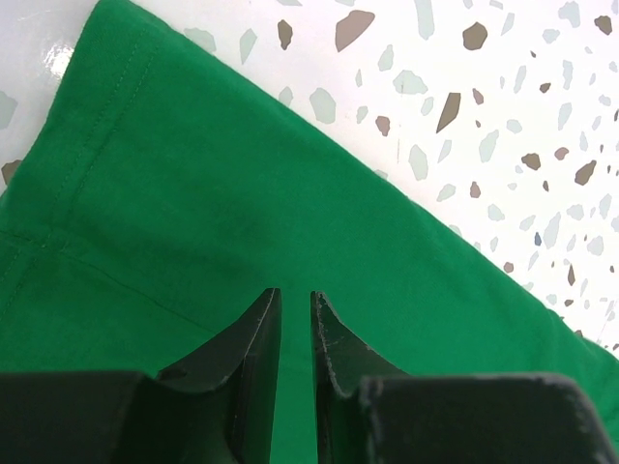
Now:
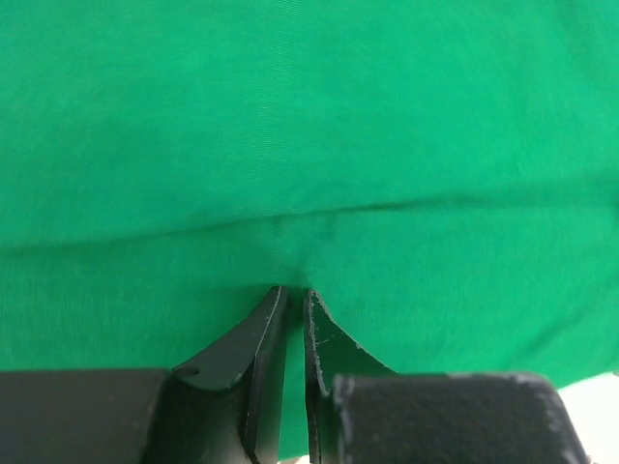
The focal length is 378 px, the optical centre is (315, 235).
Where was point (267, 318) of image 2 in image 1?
on the gripper
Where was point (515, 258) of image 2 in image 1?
hidden
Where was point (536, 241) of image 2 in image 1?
hidden
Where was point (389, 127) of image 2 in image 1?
[433, 316]
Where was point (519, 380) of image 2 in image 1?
on the gripper
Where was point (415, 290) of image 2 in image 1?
hidden
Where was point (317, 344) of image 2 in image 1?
on the gripper
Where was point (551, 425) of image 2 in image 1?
on the gripper
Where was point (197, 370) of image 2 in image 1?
on the gripper
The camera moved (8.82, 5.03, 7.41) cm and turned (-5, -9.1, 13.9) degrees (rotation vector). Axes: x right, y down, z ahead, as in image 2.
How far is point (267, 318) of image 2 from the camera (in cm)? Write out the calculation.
Same point in image 1: it moves with the camera, so can't triangulate
Depth by eye: about 10.8 cm
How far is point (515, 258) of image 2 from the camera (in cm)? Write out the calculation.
Same point in image 1: hidden, so can't triangulate
Depth by eye: about 17.8 cm
